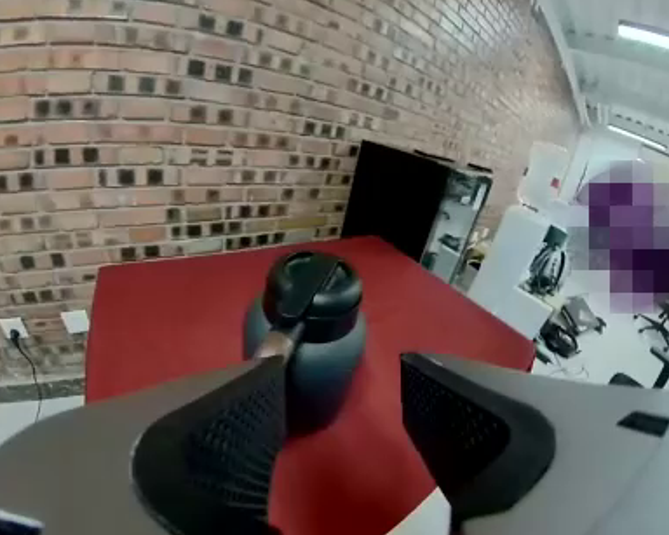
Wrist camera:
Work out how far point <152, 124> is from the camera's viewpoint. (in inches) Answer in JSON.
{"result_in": 21.1}

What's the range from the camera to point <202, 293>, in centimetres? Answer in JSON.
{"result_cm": 48.7}

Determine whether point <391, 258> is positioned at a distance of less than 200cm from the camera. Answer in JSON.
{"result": true}

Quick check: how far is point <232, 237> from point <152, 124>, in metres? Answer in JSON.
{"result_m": 0.440}

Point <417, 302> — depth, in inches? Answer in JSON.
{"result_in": 24.1}

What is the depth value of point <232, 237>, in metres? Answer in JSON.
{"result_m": 0.872}

